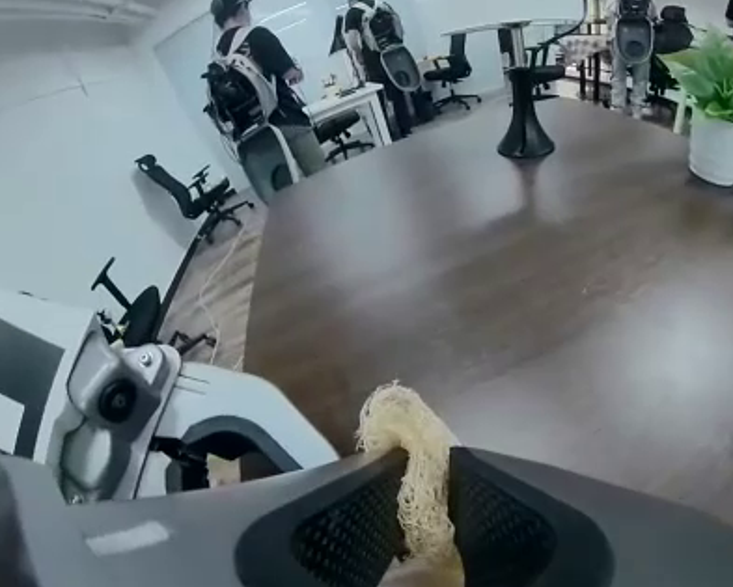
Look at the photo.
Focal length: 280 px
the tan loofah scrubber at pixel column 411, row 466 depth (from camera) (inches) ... 4
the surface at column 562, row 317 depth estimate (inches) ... 7
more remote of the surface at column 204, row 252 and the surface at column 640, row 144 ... surface at column 204, row 252
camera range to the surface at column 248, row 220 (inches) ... 119
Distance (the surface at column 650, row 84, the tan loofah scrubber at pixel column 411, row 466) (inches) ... 153
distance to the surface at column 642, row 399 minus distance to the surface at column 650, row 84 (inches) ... -59
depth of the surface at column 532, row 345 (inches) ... 7
